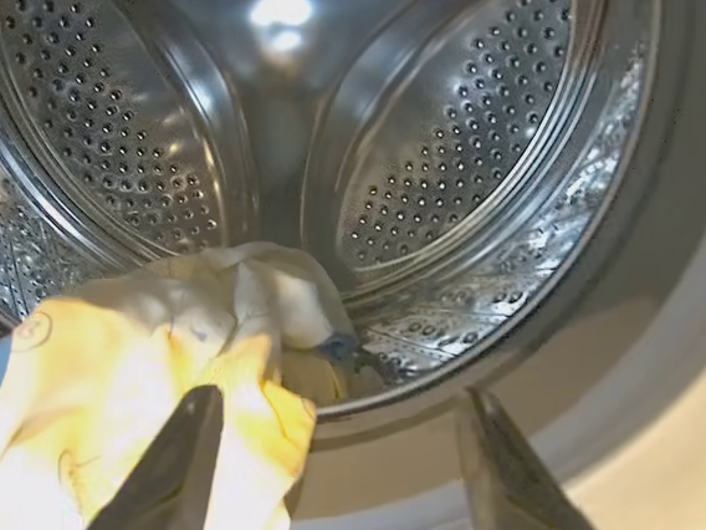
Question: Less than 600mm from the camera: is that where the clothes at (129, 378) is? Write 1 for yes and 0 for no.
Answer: 1

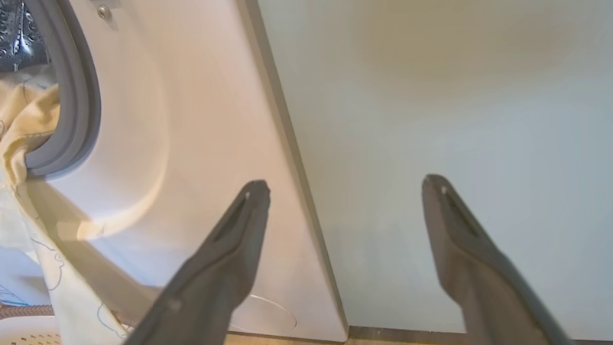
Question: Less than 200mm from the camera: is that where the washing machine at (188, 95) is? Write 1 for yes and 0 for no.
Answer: 0

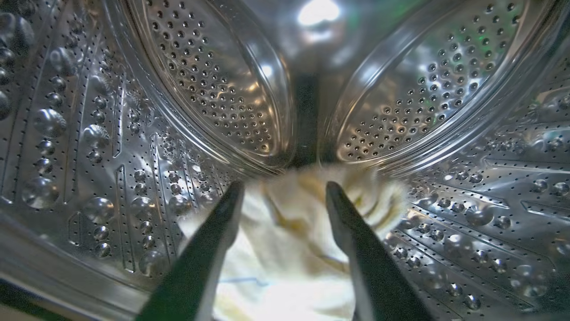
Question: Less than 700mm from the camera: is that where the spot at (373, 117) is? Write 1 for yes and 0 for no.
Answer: 1

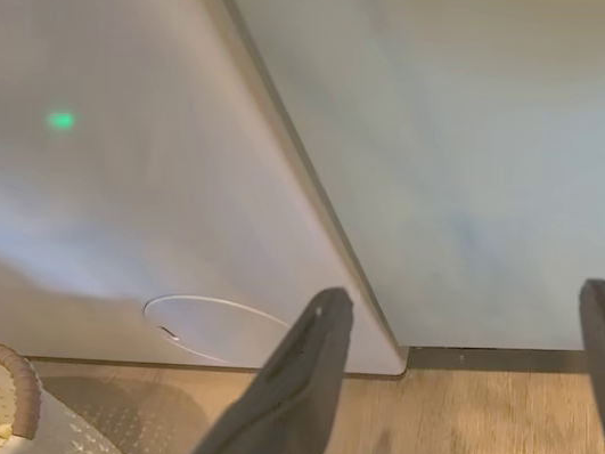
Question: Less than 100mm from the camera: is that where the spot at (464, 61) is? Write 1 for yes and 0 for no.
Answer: 0

